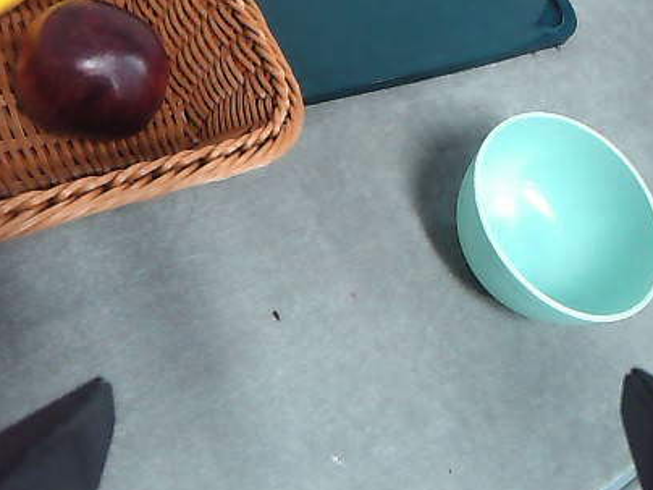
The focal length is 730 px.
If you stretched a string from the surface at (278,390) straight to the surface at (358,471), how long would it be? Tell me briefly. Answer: About 5.2 cm.
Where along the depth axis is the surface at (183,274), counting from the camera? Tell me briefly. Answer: Estimated at 34.9 cm.
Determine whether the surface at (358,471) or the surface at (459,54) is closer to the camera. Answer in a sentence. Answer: The surface at (358,471) is in front.
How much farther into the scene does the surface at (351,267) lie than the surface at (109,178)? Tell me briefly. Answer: Looks like 9.6 cm.
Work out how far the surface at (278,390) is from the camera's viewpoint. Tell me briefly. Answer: 34.4 cm or so.
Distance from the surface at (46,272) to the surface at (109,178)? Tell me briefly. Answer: Approximately 6.7 cm.
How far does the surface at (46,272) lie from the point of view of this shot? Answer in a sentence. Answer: It's about 32.8 cm away.
